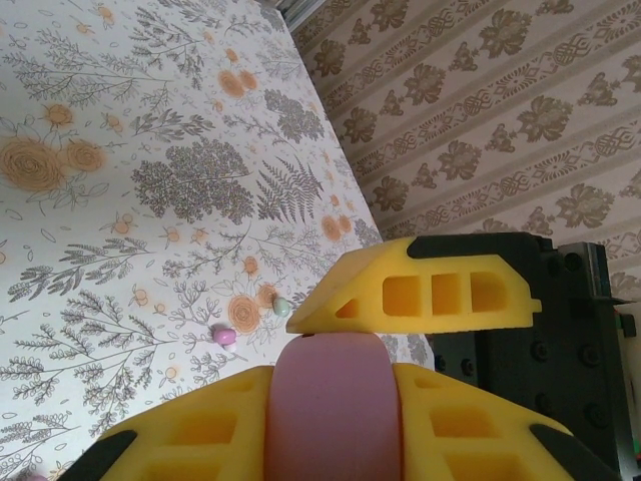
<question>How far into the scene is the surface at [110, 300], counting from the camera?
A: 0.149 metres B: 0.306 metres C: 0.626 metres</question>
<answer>B</answer>
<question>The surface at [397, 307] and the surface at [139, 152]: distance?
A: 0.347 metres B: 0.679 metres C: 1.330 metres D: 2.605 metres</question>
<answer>A</answer>
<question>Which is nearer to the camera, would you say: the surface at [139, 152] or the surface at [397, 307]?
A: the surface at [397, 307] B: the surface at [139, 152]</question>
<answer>A</answer>
